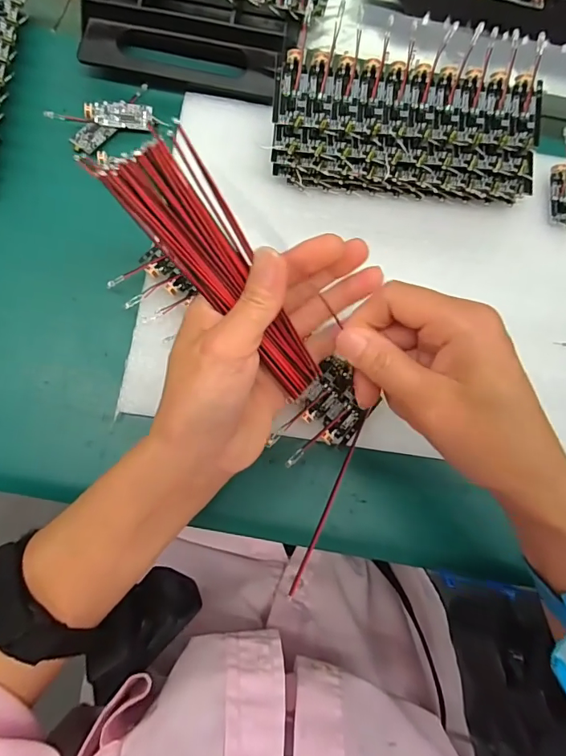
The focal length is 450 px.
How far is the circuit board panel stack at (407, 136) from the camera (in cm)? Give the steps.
Edges: (272, 116), (537, 141)
Physical size ~ 17.0 cm
Apparent size = sqrt((537 - 272)**2 + (141 - 116)**2) = 266 px
Depth = focal length * physical size / apparent size = 450 * 17.0 / 266 = 28.8 cm
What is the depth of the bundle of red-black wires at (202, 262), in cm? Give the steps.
Edges: (84, 157), (298, 398)
Physical size ~ 14.3 cm
Apparent size = sqrt((298 - 84)**2 + (398 - 157)**2) = 322 px
Depth = focal length * physical size / apparent size = 450 * 14.3 / 322 = 20.0 cm
